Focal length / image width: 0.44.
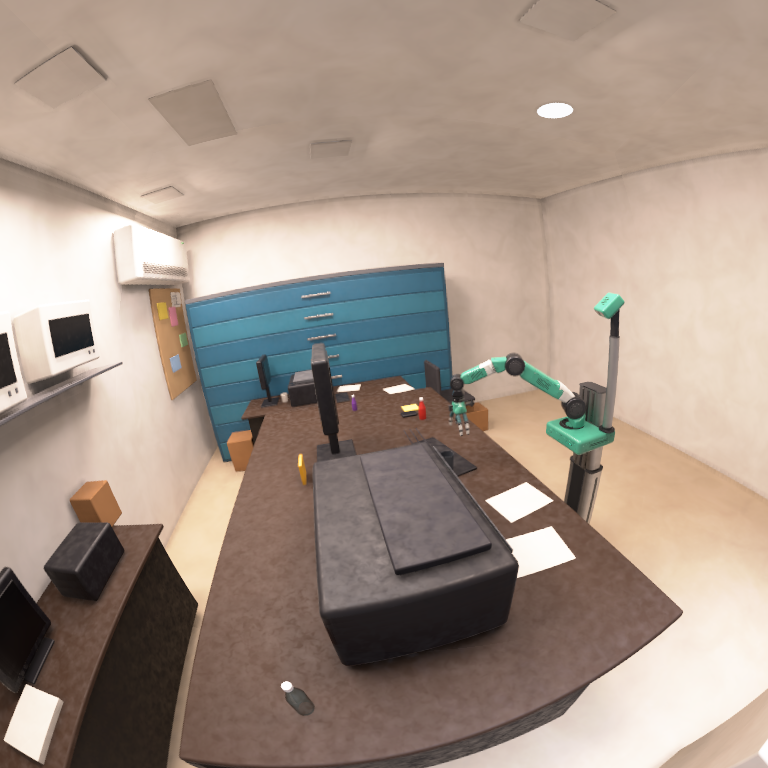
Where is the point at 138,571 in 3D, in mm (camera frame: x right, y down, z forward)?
(-1186, 906, 1173)

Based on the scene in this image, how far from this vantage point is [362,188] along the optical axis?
3543 mm

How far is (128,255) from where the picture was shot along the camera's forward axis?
7.015ft

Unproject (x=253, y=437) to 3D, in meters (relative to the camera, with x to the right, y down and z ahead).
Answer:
(-1.336, 0.548, 3.294)

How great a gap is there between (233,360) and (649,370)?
4713mm

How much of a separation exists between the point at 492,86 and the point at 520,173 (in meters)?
2.044

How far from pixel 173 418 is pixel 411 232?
11.773 feet

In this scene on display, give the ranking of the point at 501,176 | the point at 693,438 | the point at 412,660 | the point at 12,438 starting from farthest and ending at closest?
the point at 501,176 > the point at 693,438 > the point at 12,438 > the point at 412,660

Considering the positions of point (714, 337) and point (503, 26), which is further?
point (714, 337)

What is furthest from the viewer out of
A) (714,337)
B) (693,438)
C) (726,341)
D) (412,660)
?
(693,438)

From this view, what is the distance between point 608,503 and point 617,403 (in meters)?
1.909

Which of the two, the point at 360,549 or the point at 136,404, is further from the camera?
the point at 136,404

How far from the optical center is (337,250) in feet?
13.080

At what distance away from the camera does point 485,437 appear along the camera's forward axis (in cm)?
219.7

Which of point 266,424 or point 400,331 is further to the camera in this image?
point 400,331

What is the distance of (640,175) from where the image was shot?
2.450 m

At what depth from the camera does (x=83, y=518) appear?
134.5 centimetres

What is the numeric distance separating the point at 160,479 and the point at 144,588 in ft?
5.219

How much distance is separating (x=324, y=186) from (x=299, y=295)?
1259 millimetres

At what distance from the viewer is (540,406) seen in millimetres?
4433

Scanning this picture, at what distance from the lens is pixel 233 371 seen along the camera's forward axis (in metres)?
3.582

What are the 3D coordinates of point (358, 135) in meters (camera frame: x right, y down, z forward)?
(-0.191, -1.859, 2.082)

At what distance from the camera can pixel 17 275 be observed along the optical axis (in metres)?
1.023
